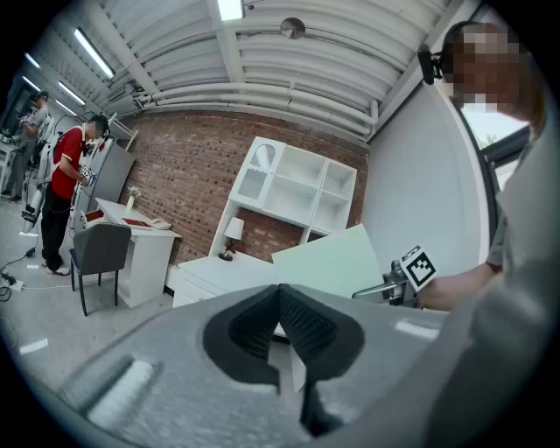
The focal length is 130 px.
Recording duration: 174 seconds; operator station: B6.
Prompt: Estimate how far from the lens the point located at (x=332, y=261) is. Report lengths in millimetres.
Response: Somewhere near 292 mm.

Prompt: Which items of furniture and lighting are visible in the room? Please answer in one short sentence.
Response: A desk, a chair, a shelving unit, a table lamp and ceiling lights are visible.

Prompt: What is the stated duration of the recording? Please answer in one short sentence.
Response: The stated duration of the recording is 174 seconds.

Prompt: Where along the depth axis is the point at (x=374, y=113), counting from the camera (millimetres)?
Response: About 1005 mm from the camera.

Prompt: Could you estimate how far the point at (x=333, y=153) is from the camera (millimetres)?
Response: 1462 mm from the camera.

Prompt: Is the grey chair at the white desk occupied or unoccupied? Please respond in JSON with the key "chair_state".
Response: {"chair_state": "unoccupied"}

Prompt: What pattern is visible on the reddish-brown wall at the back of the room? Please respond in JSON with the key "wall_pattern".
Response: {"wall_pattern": "brick"}

